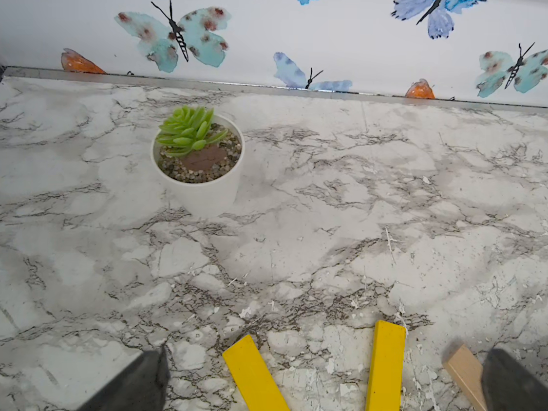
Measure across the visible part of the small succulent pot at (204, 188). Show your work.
Real size ≈ 9.0 cm
Edge pixels: (150, 151), (241, 172)
Apparent size = √((241 − 150)² + (172 − 151)²) = 93 px
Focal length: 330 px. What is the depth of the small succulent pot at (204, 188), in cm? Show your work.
Depth = focal length × real size / apparent size = 330 × 9.0 / 93 = 31.9 cm
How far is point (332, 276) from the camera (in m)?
0.376
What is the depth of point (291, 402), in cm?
30.9
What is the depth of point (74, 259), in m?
0.340
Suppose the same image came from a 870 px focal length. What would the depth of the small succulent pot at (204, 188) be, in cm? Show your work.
Depth = focal length × real size / apparent size = 870 × 9.0 / 93 = 84.2 cm
